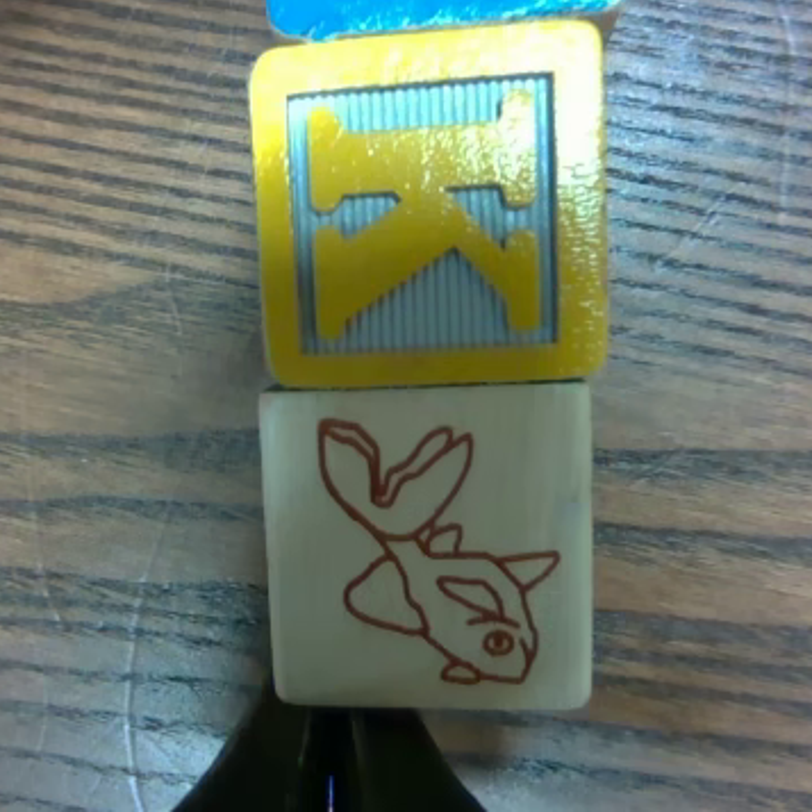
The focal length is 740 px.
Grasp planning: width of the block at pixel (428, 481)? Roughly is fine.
3 cm wide.

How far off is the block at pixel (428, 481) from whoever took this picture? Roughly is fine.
It's 7 cm away.

